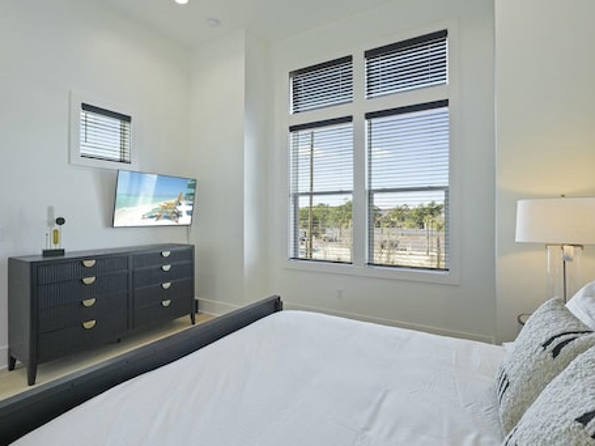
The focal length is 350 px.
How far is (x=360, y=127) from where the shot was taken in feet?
12.6

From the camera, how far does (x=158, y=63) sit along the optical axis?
4059mm

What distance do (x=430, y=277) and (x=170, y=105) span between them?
11.7 ft

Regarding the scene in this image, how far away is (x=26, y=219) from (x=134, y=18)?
2442mm

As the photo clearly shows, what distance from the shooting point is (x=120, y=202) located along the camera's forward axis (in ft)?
11.5

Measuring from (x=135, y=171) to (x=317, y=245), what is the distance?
2.19 metres

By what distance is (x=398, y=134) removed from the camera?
3679mm

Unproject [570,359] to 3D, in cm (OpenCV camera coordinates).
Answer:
(74, 37, 100)

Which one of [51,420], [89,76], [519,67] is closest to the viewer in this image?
[51,420]

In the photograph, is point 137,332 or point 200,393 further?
point 137,332

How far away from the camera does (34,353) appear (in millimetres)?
2568

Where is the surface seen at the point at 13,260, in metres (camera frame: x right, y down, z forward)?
(-2.25, 0.30, 2.70)

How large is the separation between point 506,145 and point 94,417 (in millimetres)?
2906

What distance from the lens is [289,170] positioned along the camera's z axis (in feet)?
14.1

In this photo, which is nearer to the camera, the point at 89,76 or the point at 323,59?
the point at 89,76

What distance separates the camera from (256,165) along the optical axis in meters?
4.23

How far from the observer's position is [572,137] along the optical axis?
244cm

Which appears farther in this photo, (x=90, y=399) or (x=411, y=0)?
(x=411, y=0)

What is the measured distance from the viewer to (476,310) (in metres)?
3.27

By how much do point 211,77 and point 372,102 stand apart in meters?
2.02

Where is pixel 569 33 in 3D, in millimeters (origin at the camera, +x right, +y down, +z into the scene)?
(1845, -1294, 2423)

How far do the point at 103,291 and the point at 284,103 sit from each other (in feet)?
9.44

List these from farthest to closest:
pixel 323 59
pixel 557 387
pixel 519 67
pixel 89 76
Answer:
pixel 323 59 > pixel 89 76 > pixel 519 67 > pixel 557 387
